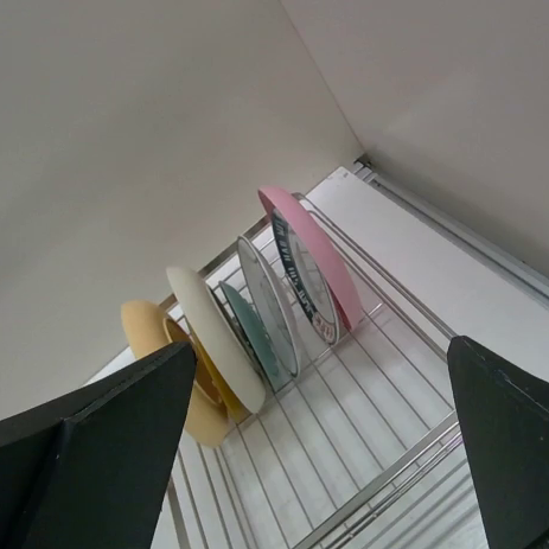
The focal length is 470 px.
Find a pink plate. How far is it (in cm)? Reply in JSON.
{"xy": [275, 198], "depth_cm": 47.2}
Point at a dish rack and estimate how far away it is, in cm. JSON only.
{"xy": [332, 471], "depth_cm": 50.0}
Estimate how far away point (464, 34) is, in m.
0.385
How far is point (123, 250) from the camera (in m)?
0.736
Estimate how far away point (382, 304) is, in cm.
60.5
